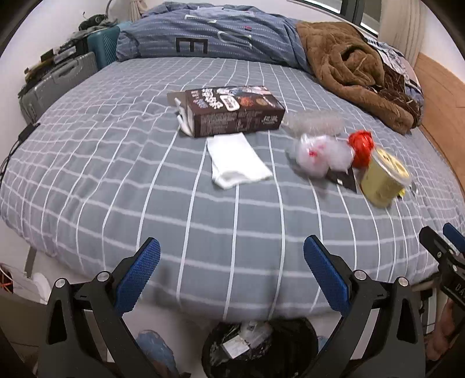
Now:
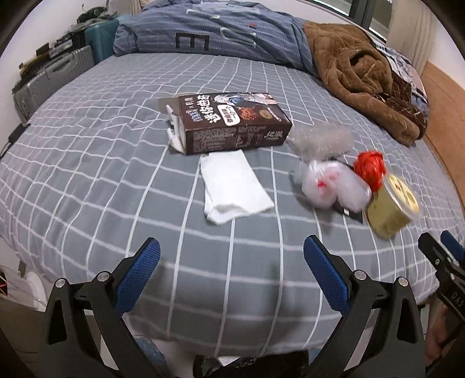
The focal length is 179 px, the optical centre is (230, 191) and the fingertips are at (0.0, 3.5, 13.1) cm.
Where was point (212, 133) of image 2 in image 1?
[216, 118]
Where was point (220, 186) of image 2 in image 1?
[225, 160]
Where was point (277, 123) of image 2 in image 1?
[271, 109]
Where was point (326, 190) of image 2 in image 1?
[317, 159]
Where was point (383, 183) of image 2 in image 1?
[372, 156]
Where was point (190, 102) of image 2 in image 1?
[196, 94]
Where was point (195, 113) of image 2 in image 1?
[201, 102]
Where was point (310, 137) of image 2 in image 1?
[302, 121]
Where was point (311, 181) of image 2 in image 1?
[303, 151]
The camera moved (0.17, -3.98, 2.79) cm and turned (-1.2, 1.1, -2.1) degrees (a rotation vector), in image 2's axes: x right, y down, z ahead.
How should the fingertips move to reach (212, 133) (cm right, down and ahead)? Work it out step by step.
Match in image 1: (216, 118)
Lens distortion: too large to triangulate
Depth by eye ≈ 20.6 cm
Right of the camera ≈ -2.3 cm
Down from the camera ≈ -6.8 cm
From the fingertips = (right, down, depth) − fingertips = (-2.3, -6.8, 20.6) − (0.0, 3.5, 13.1) = (-2.3, -10.3, 7.5) cm
If I closed now, would that point be between the fingertips? no
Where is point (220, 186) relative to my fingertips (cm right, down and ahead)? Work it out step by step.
Match in image 1: (225, 160)
Lens distortion: small
Without the rotation = (225, 160) rotated by (1.2, -1.1, 2.1) degrees = (223, 156)
Parallax in y = 156 − 186 = -30 px
Pixels from centre = 156 − 191 = -35 px
Depth = (focal length × move down − pixels from centre × move ahead) ÷ parallax = (179 × (-3.98) − (-35) × 2.79) ÷ (-30) = (-712.42 − (-97.65)) ÷ (-30) = -614.77 ÷ (-30) = 20.5 cm
Right of the camera = (x − centre x) × depth ÷ focal length = (220 − 230) × 20.5 ÷ 179 = -1.1 cm
Down from the camera = (y − centre y) × depth ÷ focal length = (186 − 191) × 20.5 ÷ 179 = -0.6 cm
From the fingertips = (right, down, depth) − fingertips = (-1.1, -0.6, 20.5) − (0.0, 3.5, 13.1) = (-1.1, -4.1, 7.4) cm
If I closed now, would that point be between the fingertips? no
